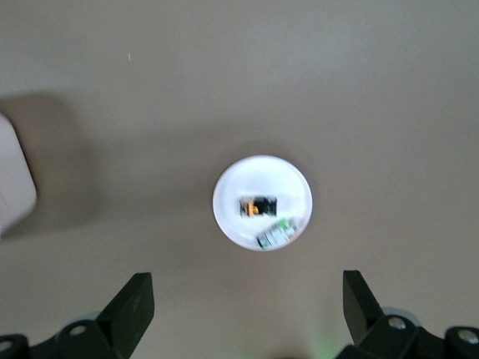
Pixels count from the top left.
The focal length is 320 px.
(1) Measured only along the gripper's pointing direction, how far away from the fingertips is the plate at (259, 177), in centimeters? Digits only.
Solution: 43.6
